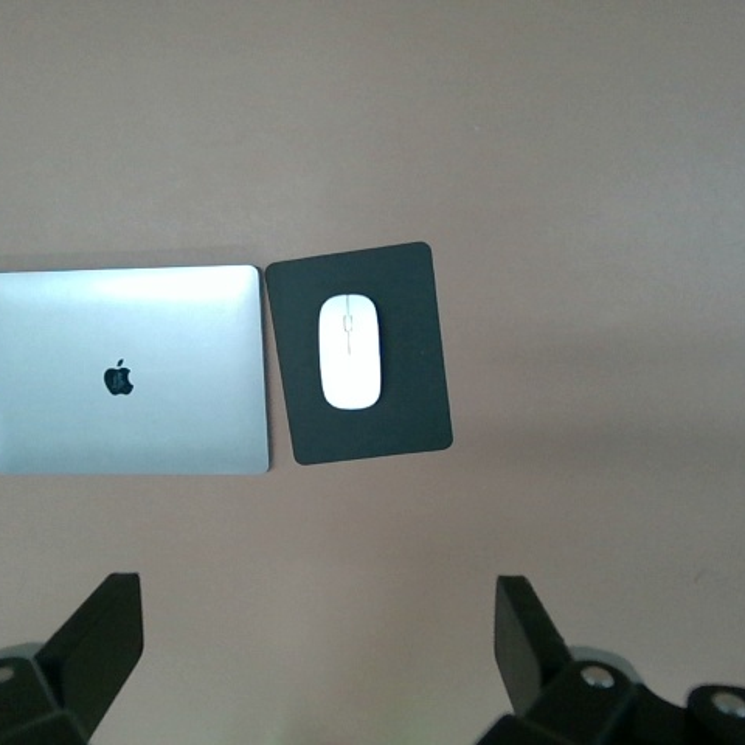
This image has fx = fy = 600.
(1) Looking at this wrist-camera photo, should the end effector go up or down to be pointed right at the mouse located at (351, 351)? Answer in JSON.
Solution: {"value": "up"}
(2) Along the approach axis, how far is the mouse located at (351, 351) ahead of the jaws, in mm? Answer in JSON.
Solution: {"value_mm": 421}
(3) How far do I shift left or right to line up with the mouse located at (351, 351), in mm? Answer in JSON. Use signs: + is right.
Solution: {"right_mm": 6}
